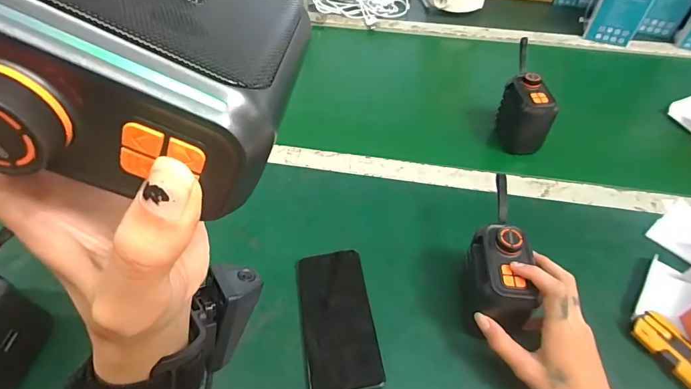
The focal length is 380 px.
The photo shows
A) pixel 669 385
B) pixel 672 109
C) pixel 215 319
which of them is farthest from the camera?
pixel 672 109

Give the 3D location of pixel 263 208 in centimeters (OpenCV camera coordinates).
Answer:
(-10.9, 1.8, 51.5)

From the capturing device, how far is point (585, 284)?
17.41 inches

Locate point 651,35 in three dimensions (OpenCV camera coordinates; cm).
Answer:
(66.3, -34.6, 80.6)

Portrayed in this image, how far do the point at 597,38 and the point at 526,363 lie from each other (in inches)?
30.14

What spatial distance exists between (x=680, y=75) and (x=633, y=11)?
8.56 inches

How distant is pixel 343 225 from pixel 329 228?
1.9cm

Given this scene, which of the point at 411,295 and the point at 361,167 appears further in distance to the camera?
the point at 361,167

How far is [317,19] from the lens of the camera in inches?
34.53

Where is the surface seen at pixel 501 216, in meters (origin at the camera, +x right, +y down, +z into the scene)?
(0.162, 0.023, 0.395)

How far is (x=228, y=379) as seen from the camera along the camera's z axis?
38.3cm

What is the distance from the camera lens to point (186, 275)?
18.1 centimetres

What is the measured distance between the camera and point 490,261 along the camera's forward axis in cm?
36.3

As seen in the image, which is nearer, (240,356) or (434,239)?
(240,356)

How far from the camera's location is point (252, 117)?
0.343ft

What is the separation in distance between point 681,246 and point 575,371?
28.2 centimetres

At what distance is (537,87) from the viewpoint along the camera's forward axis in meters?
0.553

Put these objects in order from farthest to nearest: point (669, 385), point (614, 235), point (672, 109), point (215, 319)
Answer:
point (672, 109) → point (614, 235) → point (669, 385) → point (215, 319)

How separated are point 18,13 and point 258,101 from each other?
0.177 feet

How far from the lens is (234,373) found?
38.6cm

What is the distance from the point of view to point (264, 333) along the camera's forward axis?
1.359 ft

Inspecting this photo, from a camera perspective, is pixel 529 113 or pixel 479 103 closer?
pixel 529 113

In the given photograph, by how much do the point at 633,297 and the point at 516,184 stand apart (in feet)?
0.665
